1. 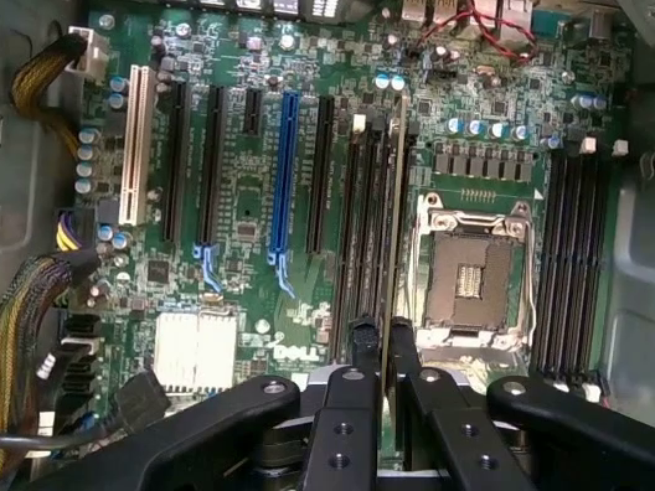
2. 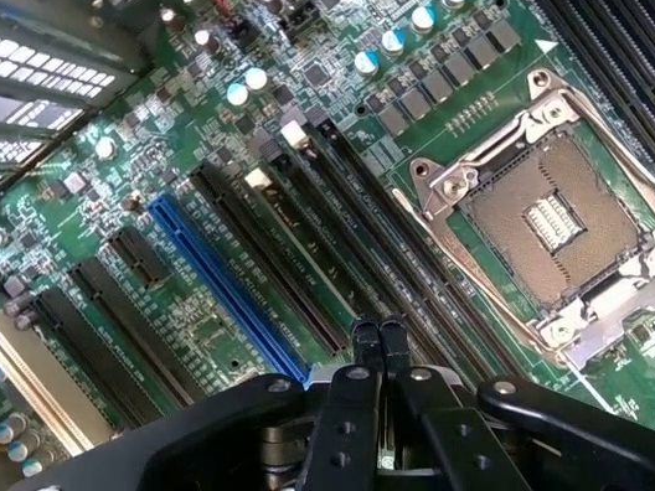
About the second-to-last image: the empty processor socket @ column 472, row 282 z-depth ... 29 cm.
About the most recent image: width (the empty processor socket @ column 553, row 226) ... 5 cm.
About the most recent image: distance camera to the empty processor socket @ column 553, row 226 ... 19 cm.
